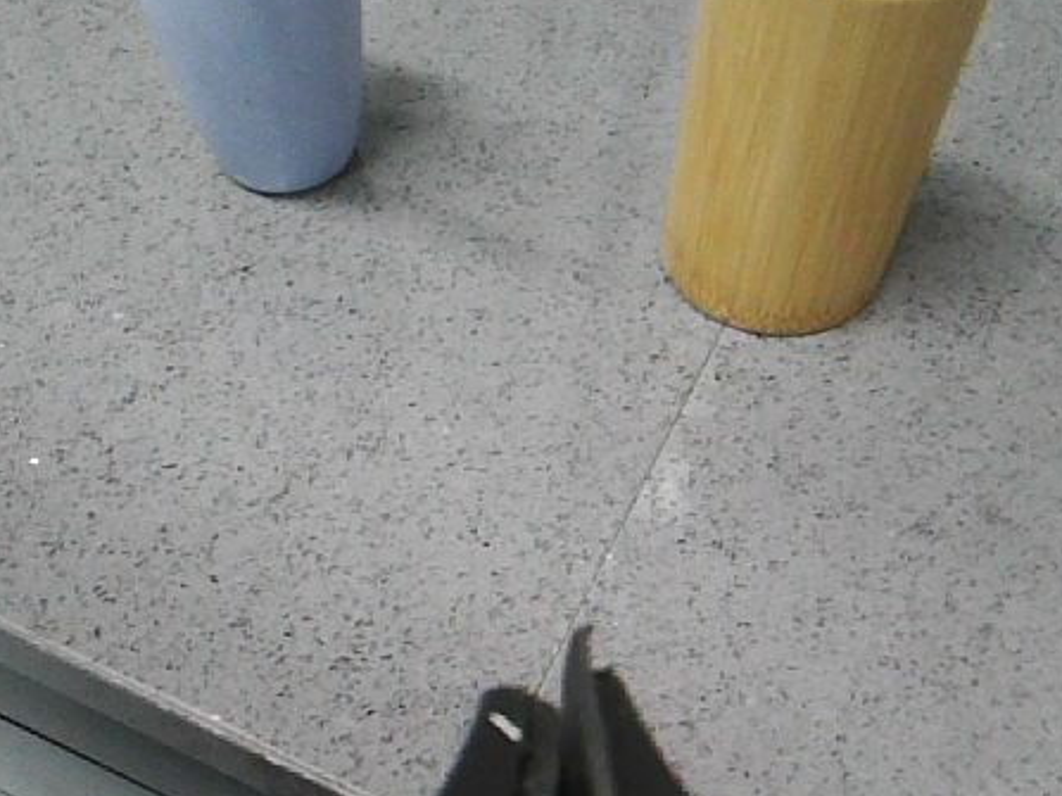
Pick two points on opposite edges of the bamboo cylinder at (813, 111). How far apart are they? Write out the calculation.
Physical span ~ 7.5 cm
Endpoints: (686, 91), (937, 131)
Span in the image = sqrt((937 - 686)**2 + (131 - 91)**2) = 254 px
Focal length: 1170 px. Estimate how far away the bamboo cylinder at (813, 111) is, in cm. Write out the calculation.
Depth = focal length * physical span / span in the image = 1170 * 7.5 / 254 = 34.5 cm
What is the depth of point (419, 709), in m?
0.324
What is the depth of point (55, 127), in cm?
46.8
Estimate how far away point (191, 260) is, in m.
0.426
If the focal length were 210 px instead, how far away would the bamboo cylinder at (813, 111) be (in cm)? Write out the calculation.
Depth = focal length * physical span / span in the image = 210 * 7.5 / 254 = 6.2 cm
